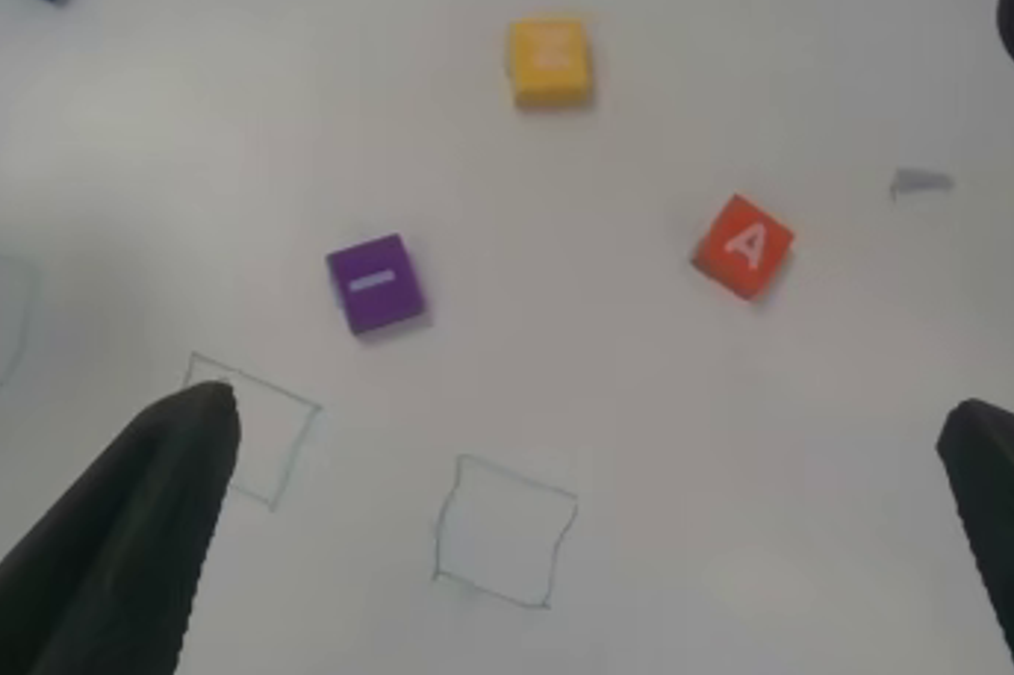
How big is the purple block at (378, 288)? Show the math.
Actual size ≈ 3.2 cm
Edges: (363, 243), (389, 321)
Size in the image = sqrt((389 - 363)^2 + (321 - 243)^2) = 82 px
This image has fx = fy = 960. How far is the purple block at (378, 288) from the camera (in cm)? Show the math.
Depth = focal length * actual size / size in the image = 960 * 3.2 / 82 = 37.5 cm
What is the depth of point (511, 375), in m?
0.385
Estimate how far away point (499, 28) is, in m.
0.398
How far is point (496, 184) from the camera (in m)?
0.391
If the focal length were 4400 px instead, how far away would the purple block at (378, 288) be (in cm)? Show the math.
Depth = focal length * actual size / size in the image = 4400 * 3.2 / 82 = 171.7 cm
